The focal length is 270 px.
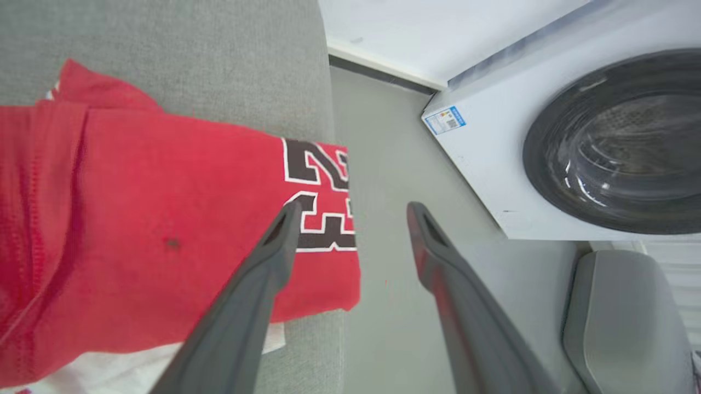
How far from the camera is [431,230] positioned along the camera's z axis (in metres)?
0.089

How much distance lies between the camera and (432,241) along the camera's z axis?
84 millimetres

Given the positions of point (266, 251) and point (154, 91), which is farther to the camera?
point (154, 91)

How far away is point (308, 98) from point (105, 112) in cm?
14.5

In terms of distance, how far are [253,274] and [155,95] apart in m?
0.158

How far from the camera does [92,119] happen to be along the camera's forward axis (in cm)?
12.0

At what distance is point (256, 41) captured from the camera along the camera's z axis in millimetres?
212

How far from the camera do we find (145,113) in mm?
133

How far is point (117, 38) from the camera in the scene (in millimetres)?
157

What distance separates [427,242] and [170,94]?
0.603ft

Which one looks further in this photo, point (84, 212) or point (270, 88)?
point (270, 88)

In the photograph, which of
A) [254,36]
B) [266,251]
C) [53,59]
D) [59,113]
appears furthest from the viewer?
[254,36]

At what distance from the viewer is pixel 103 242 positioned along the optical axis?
0.122 m

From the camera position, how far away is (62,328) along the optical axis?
112 millimetres

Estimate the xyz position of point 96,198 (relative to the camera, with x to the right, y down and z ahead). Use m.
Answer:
(-0.117, 0.002, 0.121)

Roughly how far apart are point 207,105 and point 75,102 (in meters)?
0.075

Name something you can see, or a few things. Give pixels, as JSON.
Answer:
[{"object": "garment", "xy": [154, 230]}, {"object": "white front-loading washing machine", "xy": [575, 143]}, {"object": "grey floor", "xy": [383, 164]}]

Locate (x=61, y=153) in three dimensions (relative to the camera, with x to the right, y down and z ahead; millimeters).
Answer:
(-121, -17, 108)
